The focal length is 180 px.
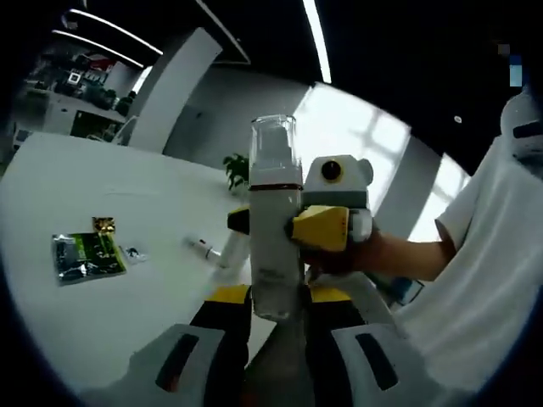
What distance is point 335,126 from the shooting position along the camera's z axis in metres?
2.393

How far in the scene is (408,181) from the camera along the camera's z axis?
2059mm

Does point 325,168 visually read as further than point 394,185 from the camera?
No

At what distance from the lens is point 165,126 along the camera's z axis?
242.7 cm

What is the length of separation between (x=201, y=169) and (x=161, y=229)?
1051mm

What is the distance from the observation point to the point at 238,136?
2.846 meters

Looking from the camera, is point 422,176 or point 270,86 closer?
point 422,176

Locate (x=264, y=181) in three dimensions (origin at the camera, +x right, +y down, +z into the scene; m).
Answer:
(-0.006, -0.011, 0.095)

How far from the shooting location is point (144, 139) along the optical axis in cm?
220.2

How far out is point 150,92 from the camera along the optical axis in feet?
5.931

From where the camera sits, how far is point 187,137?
3.127 m

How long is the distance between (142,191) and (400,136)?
2.960 metres

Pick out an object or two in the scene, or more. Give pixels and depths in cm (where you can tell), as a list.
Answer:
- gold wrapper (103, 224)
- potted plant (237, 170): 113.1 cm
- green sachet pack (87, 257)
- white shirt (484, 280)
- tall white bottle (276, 242): 9.3 cm
- small white tube (204, 248): 42.4 cm

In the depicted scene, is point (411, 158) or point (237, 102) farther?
point (237, 102)

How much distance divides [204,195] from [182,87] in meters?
2.610

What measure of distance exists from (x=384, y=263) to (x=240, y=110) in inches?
127.13

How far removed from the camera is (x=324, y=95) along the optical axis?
2428 mm

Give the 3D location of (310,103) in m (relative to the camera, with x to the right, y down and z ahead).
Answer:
(0.557, -1.596, 2.508)
